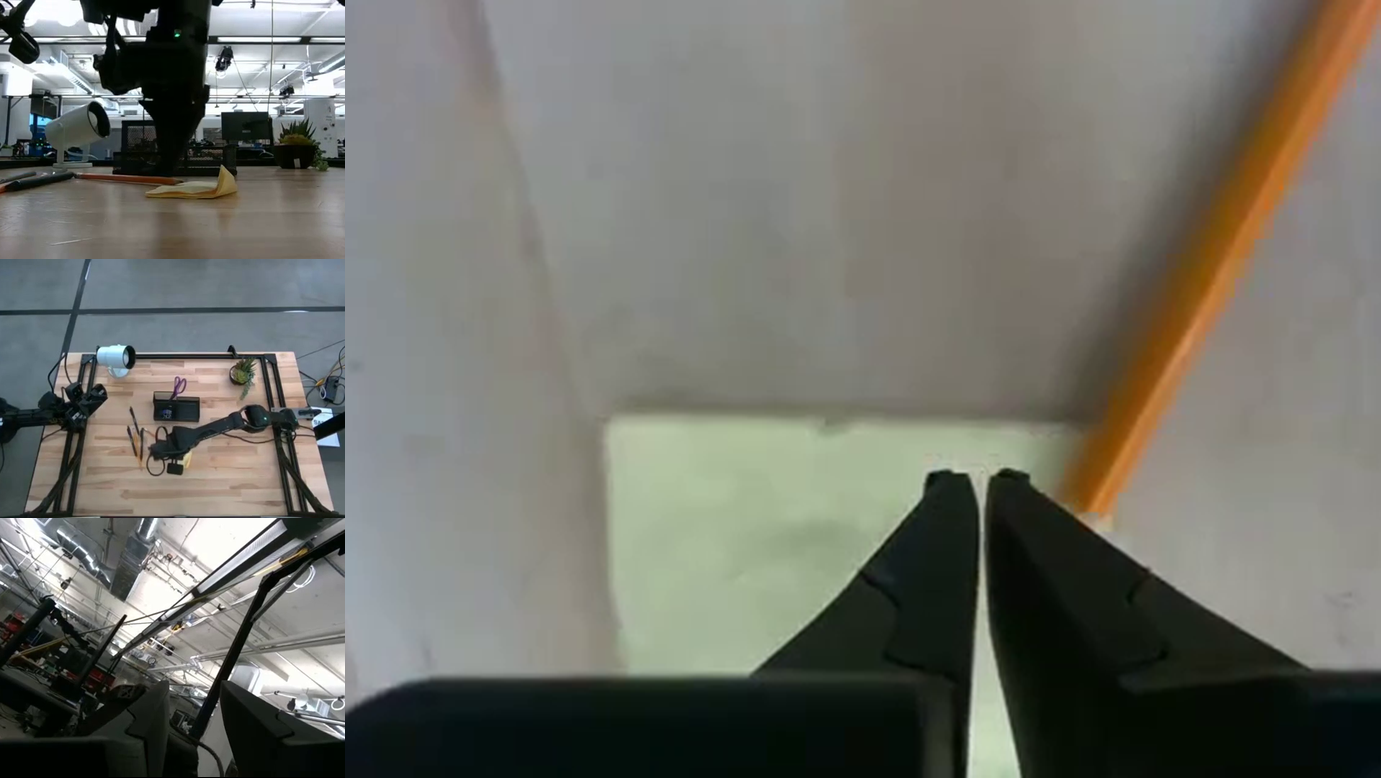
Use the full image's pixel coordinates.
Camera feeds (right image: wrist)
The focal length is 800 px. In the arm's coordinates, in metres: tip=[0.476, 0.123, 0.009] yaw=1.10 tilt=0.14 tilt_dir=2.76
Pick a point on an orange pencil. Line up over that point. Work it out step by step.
Orange pencil: at (1243, 215)
Where the gripper would land: (988, 484)
Gap right in the image ≈ 0.036 m
Gap up in the image ≈ 0.041 m
Image right, in the arm's axes = (cos(yaw), sin(yaw)) = (cos(1.10), sin(1.10)) = (0.454, 0.891)
Image up, in the arm's axes = (-sin(yaw), cos(yaw)) = (-0.891, 0.454)
Move = gap right * image right + gap up * image up = 0.036 * (0.454, 0.891) + 0.041 * (-0.891, 0.454) = (-0.020, 0.051) m
Target = tip + move = (0.476, 0.123) + (-0.020, 0.051) = (0.456, 0.174) m
Length of the move = sqrt((-0.020)^2 + 0.051^2) = 0.055 m
Lined up before moving (within 0.02 m)? 0.055 >= 0.02, so no
